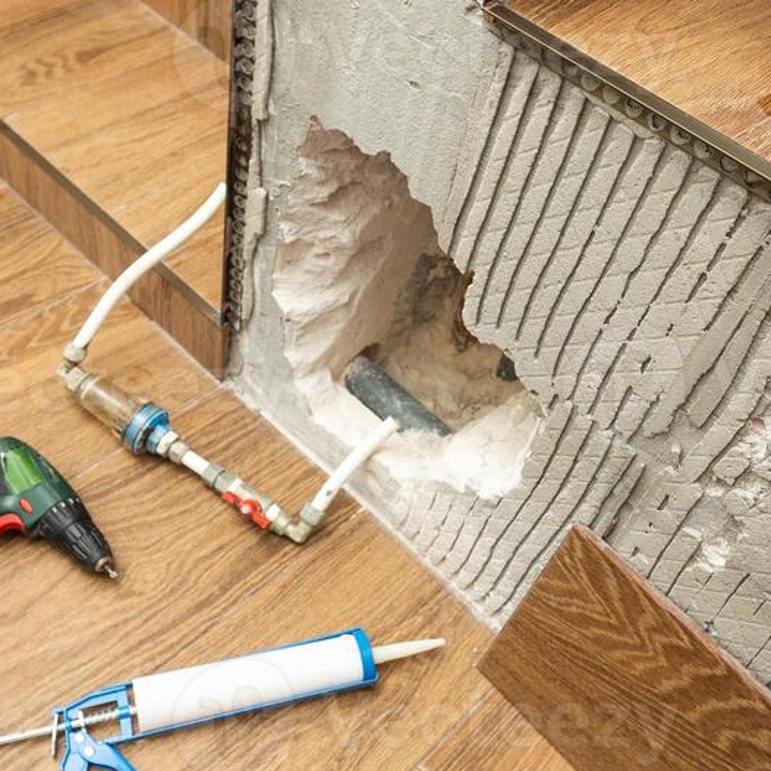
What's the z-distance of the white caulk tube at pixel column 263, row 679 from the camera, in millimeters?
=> It's 1029 mm away.
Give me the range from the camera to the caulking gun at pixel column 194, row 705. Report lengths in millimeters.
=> The camera is 1018 mm from the caulking gun at pixel column 194, row 705.
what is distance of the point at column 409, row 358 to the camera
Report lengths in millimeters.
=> It's roughly 1261 mm from the lens.
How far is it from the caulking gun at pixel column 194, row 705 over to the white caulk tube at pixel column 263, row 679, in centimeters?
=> Looks like 6.4 cm.
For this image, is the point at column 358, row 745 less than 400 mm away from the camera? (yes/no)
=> no
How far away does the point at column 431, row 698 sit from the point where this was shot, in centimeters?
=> Maybe 107.9 cm.
